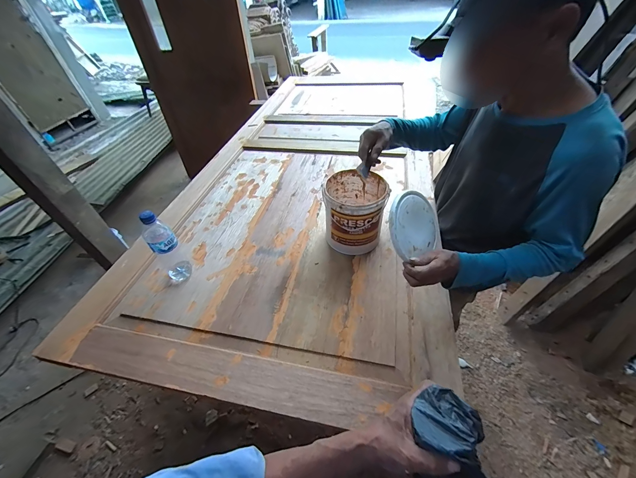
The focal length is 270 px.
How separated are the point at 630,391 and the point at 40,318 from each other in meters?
3.22

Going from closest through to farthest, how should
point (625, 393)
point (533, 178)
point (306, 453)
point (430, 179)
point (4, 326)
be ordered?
point (306, 453) → point (533, 178) → point (430, 179) → point (625, 393) → point (4, 326)

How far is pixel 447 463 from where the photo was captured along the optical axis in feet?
1.04

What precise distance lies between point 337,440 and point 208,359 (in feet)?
1.20

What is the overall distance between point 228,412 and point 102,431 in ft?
2.01

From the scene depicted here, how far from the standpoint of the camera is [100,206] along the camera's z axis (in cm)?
224.7

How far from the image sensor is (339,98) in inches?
70.91

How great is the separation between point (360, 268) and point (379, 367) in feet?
0.91

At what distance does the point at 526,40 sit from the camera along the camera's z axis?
1.472 ft

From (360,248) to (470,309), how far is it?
1.14m

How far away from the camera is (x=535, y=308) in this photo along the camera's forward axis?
1.47 meters

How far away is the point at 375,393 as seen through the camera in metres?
0.56

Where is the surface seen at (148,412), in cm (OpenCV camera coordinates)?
(-81.9, 83.3, 129.2)

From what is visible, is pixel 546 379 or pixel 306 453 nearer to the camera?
pixel 306 453

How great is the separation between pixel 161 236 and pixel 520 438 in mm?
1650

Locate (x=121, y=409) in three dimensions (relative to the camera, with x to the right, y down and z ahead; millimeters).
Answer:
(-974, 842, 1328)

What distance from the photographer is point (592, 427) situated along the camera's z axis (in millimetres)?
1205

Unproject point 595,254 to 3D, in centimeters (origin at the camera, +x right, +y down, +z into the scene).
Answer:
(134.3, 7.5, 129.8)

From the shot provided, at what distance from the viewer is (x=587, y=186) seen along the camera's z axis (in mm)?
485

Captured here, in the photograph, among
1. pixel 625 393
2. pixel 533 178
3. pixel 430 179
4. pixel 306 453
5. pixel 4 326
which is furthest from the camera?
pixel 4 326

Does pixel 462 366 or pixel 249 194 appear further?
pixel 462 366

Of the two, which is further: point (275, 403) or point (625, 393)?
point (625, 393)

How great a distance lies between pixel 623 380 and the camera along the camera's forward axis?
50.63 inches
